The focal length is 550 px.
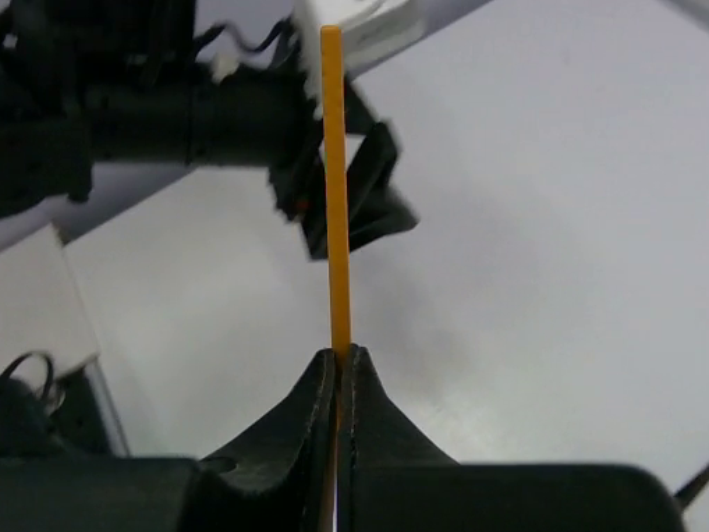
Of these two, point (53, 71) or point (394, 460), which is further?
point (53, 71)

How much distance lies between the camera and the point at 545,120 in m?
0.545

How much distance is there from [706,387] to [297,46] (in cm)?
37.5

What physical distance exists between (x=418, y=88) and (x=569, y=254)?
247mm

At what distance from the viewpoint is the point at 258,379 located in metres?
0.470

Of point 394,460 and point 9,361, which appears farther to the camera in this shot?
point 9,361

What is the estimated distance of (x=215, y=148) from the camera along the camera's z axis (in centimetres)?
29.0

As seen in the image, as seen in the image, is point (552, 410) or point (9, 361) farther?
point (9, 361)

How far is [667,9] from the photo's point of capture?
1.933ft

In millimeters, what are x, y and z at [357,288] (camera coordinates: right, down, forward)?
(3, 21, 494)

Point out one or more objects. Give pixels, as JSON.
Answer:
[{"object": "brown chopstick", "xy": [332, 187]}]

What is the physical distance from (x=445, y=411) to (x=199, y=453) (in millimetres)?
204

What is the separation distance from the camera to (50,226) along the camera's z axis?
0.601 meters

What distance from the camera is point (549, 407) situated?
41.5 cm

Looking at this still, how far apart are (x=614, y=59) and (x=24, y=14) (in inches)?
21.18

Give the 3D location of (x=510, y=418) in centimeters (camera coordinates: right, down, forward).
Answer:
(12.0, 11.8, 41.7)

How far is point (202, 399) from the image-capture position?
0.471 meters

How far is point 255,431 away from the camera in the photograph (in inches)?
3.52
